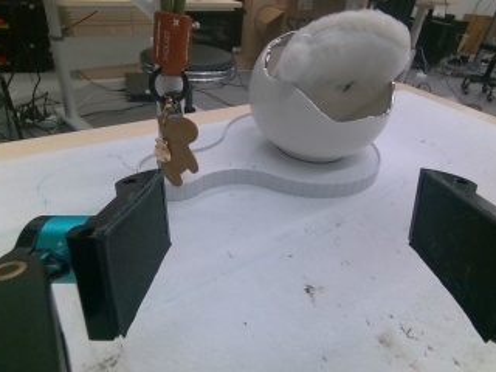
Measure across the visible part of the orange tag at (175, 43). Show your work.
Actual size: about 2.2 cm
Edges: (154, 42), (188, 45)
Apparent size = sqrt((188 - 154)^2 + (45 - 42)^2) = 34 px
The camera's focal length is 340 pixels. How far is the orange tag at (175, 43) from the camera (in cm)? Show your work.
Distance = focal length * actual size / apparent size = 340 * 2.2 / 34 = 22.0 cm
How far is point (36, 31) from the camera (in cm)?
218.6
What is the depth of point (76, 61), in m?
1.624
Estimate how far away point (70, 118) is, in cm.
163.6
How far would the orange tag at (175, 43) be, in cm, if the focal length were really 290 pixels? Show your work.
Distance = focal length * actual size / apparent size = 290 * 2.2 / 34 = 18.8 cm
